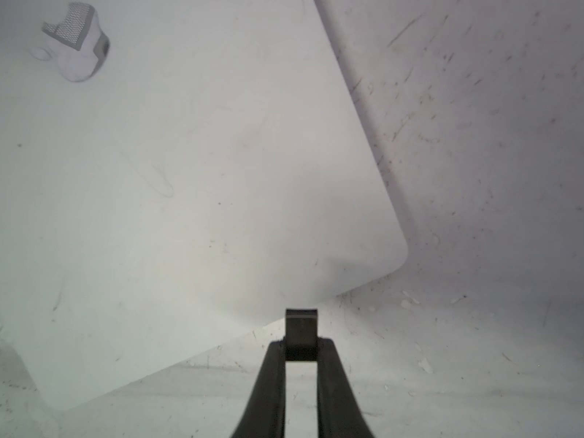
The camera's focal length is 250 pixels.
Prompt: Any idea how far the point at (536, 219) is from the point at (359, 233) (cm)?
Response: About 9.3 cm

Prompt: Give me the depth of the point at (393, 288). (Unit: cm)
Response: About 13.3 cm

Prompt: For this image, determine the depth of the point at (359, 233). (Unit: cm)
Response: About 11.8 cm

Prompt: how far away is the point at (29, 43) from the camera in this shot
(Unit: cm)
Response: About 11.7 cm

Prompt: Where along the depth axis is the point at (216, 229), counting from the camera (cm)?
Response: About 12.2 cm

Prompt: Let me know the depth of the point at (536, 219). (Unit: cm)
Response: About 12.3 cm

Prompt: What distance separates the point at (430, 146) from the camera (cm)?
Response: About 12.2 cm

